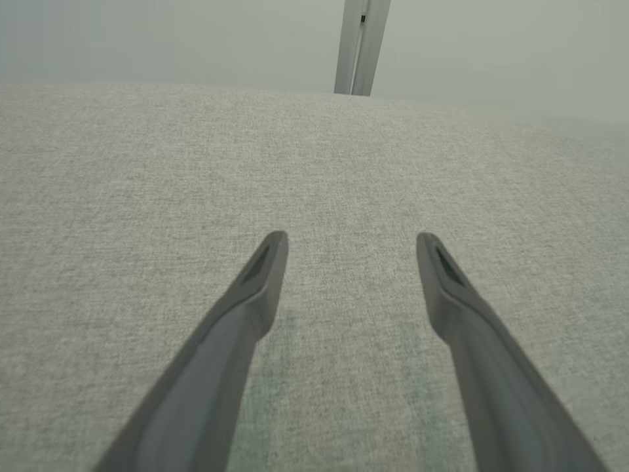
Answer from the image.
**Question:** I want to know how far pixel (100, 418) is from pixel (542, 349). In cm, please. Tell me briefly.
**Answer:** The Euclidean distance from pixel (100, 418) to pixel (542, 349) measures 16.4cm.

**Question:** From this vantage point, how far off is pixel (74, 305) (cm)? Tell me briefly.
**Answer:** Seen from the camera, pixel (74, 305) lies at a depth of 12.6cm.

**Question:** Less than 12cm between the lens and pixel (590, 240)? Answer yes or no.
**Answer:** no

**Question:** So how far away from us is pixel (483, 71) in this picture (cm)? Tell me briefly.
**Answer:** Pixel (483, 71) appears at a camera distance of 59.8cm.

